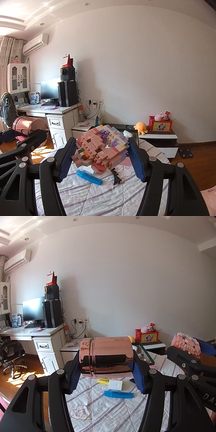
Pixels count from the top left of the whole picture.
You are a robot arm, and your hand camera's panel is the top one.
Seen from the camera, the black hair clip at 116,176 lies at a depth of 0.30 meters.
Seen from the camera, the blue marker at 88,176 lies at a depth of 0.28 meters.
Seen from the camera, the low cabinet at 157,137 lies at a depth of 1.13 meters.
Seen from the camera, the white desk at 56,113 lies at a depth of 1.17 meters.
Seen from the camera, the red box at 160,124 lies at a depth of 1.25 meters.
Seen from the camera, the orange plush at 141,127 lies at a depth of 1.24 meters.
